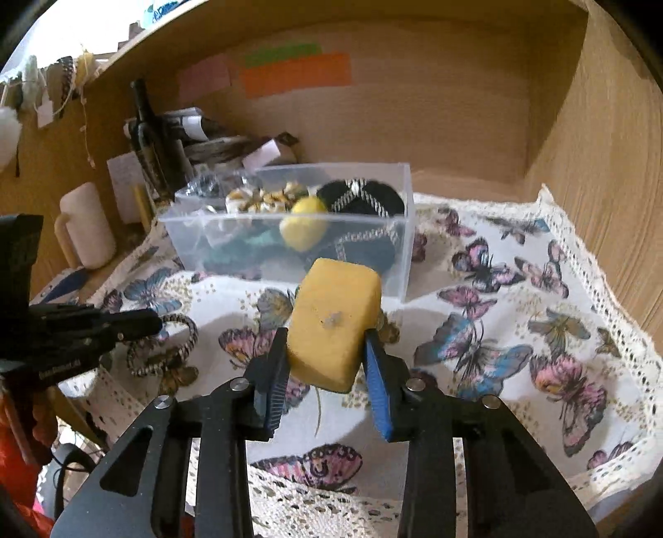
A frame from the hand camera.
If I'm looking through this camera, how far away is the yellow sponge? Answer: 11.6 cm.
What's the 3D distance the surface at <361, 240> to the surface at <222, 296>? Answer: 14.1 cm.
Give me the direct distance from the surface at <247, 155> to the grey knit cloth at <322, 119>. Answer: I don't see any grey knit cloth in this image.
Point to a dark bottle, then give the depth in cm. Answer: <144, 124>, 28.5 cm
